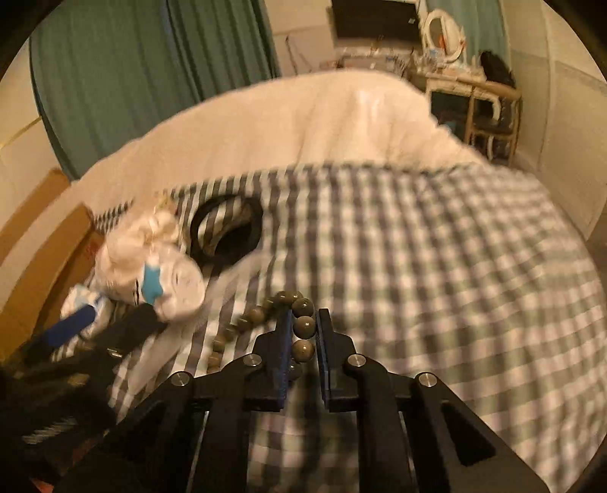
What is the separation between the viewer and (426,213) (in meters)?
0.166

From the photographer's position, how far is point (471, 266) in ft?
0.410

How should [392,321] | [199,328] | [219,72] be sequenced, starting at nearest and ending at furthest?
[392,321] < [199,328] < [219,72]

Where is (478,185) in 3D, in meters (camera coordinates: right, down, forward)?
(0.148, -0.059, 0.153)

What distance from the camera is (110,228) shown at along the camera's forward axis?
10.98 inches

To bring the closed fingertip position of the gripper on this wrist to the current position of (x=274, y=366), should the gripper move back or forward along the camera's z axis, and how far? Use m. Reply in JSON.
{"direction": "back", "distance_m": 0.053}

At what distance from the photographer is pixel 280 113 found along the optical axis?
32.9 centimetres

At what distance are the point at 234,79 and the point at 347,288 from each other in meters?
2.347

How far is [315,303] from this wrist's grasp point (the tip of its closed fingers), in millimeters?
13

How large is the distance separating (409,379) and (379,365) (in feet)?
0.042

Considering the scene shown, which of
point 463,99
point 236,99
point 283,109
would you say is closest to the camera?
point 283,109

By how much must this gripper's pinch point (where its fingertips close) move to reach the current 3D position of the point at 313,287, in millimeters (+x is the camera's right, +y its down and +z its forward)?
(5, -16, 15)

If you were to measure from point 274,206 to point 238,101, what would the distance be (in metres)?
0.323

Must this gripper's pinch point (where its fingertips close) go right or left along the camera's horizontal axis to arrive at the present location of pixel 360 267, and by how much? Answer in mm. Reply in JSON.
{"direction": "right", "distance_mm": 36}

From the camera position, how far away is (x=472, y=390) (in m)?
0.071

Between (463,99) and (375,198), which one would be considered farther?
(463,99)

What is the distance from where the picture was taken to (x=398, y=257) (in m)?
0.152

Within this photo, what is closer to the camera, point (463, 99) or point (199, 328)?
point (199, 328)

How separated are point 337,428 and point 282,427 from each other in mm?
28

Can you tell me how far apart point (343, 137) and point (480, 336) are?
10.17 inches

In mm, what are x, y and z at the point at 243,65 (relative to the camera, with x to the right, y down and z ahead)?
(-551, -1715, 1560)

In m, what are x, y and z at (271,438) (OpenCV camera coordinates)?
(-0.017, 0.094, 0.092)

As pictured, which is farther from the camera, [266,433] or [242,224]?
[242,224]

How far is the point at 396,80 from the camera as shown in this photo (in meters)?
0.392

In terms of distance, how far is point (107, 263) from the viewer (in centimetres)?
15.0

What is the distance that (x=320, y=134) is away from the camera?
276 mm

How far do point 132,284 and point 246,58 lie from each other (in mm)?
2278
